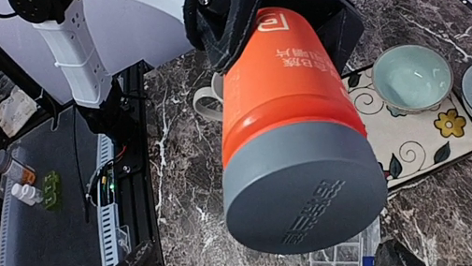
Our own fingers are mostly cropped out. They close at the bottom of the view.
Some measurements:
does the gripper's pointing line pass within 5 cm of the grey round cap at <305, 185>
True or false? True.
